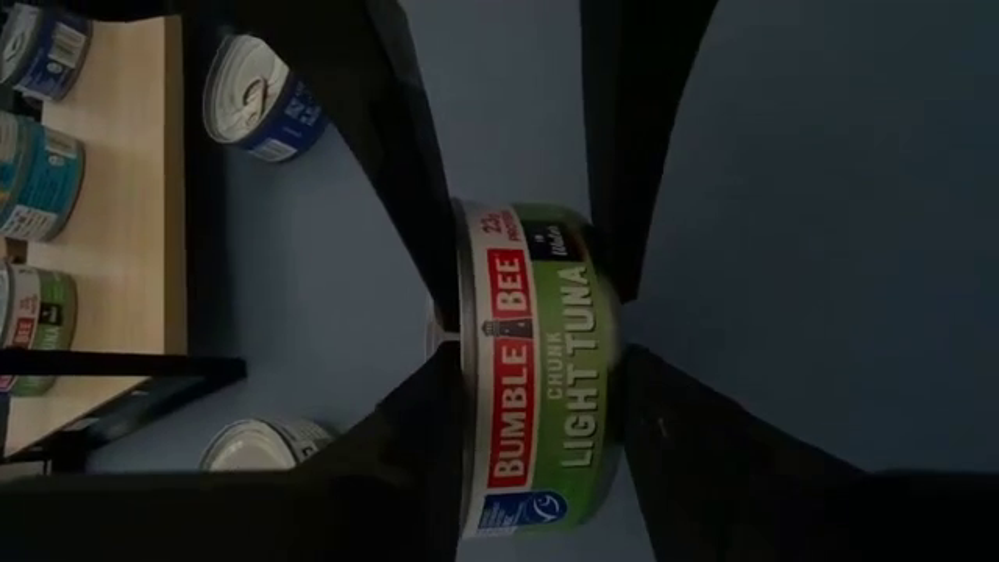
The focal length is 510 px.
Query: How long is the green-labelled tuna tin @ 539,298 please? (Unit: cm) Just the number.
Result: 6.9
Query: I'd like the distance from the camera to the green-labelled tuna tin @ 539,298. (Unit: cm) Just the number.
Result: 9.7
Query: For a two-finger grasp, how wide is the green-labelled tuna tin @ 539,298? (Unit: cm) Just the number.
Result: 2.9
